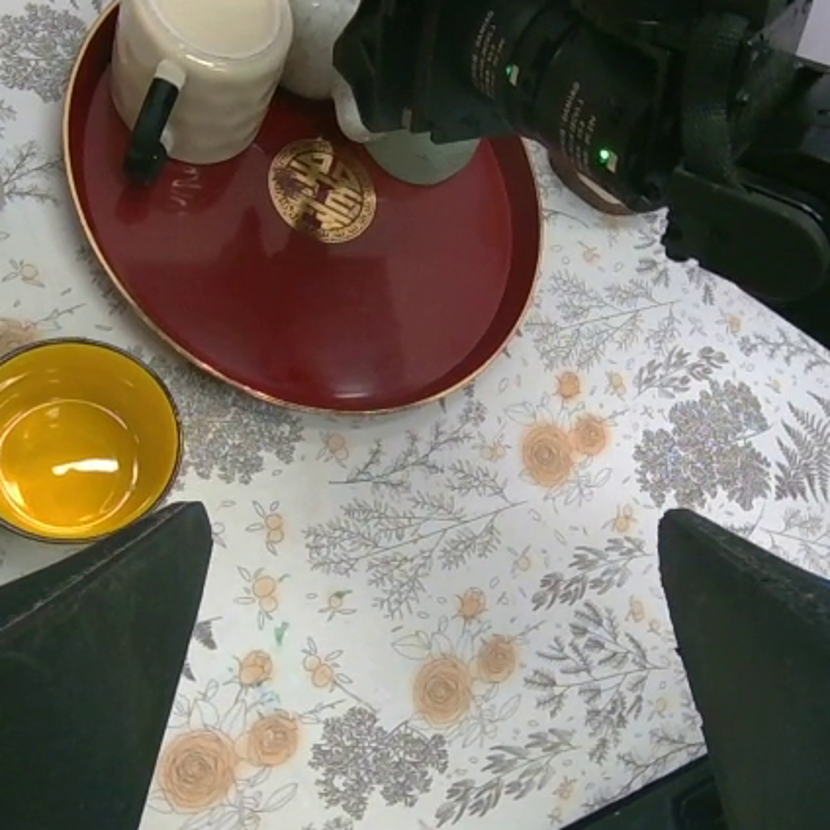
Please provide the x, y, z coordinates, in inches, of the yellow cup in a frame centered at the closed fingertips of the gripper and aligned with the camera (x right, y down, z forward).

(-7.4, -0.5, 9.5)

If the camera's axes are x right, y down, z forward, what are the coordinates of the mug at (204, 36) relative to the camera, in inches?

(-4.6, -7.7, 14.9)

